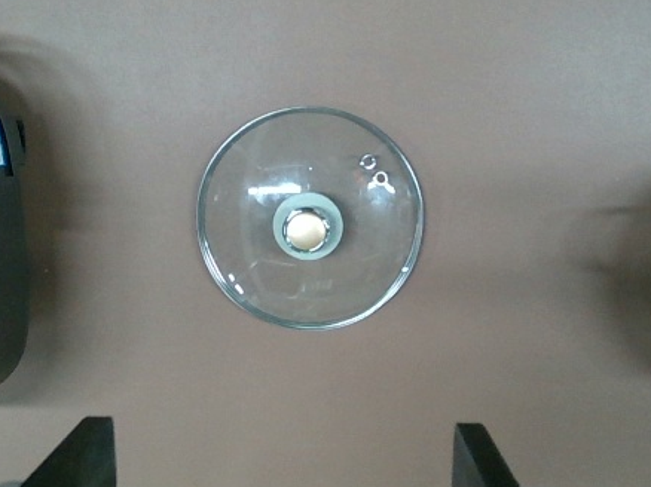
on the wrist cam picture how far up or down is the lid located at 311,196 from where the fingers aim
Up 65mm

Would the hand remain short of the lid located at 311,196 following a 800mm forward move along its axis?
No

